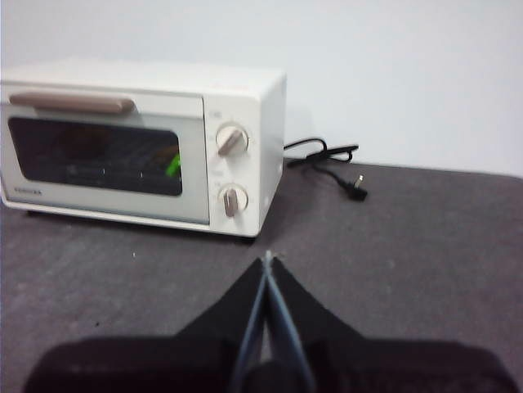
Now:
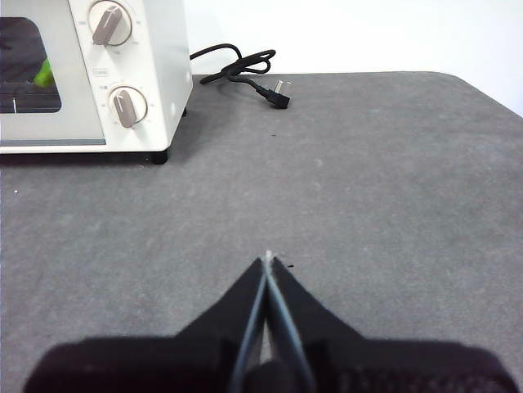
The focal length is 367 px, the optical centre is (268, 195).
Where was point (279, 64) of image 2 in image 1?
[361, 152]
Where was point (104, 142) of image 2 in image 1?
[207, 223]
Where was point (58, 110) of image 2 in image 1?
[178, 194]
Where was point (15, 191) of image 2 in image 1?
[134, 254]
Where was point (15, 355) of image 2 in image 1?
out of view
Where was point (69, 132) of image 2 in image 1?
[184, 213]
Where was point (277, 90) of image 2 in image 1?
[356, 184]
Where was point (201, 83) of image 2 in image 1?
[288, 166]
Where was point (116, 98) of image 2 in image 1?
[226, 195]
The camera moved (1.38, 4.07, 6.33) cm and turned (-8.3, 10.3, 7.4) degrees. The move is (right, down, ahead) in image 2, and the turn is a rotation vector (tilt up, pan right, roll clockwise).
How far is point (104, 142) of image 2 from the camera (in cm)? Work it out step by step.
Same point in image 1: (207, 223)
Lens distortion: small
Without the rotation = (207, 223) rotated by (8.3, -10.3, -7.4) degrees = (138, 182)
Shift in y = 182 - 142 = 40 px
Pixels from centre = 182 - 195 = -13 px
Depth = (focal length · move down - pixels from centre · move ahead) / shift = (367 · 4.07 - (-13) · 6.33) / 40 = (1493.69 - (-82.29)) / 40 = 1575.98 / 40 = 39.4 cm
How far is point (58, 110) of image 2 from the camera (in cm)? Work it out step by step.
Same point in image 1: (178, 194)
Lens distortion: small
Without the rotation = (178, 194) rotated by (8.3, -10.3, -7.4) degrees = (100, 156)
Shift in y = 156 - 110 = 46 px
Pixels from centre = 156 - 195 = -39 px
Depth = (focal length · move down - pixels from centre · move ahead) / shift = (367 · 4.07 - (-39) · 6.33) / 46 = (1493.69 - (-246.87)) / 46 = 1740.56 / 46 = 37.8 cm
